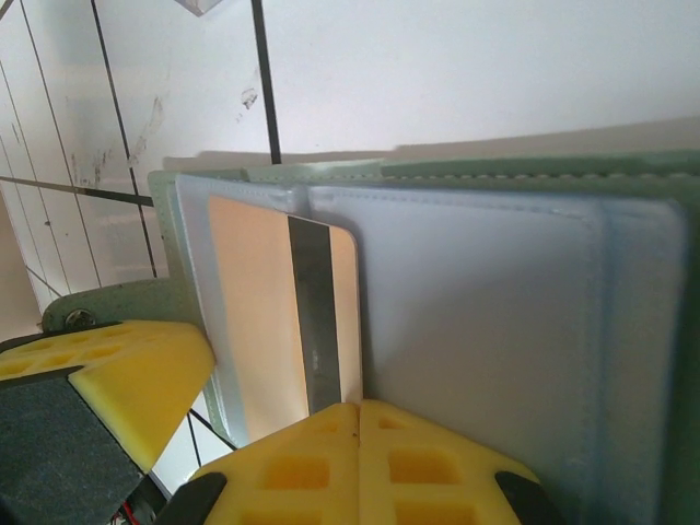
| depth of point [466, 141] (meters) | 0.067 |
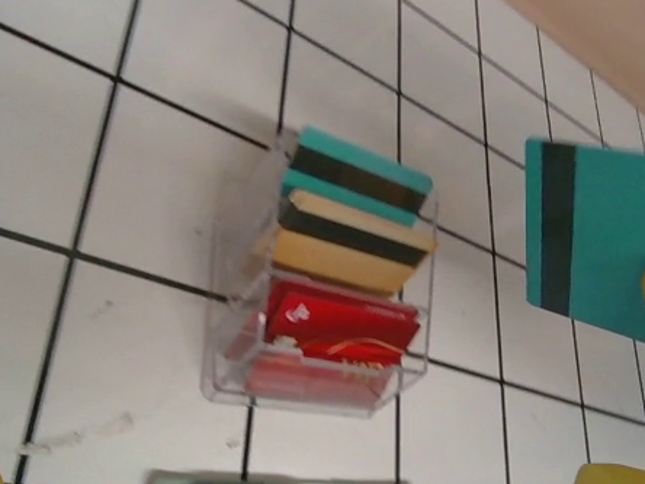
| depth of point [469, 271] (meters) | 0.425 |
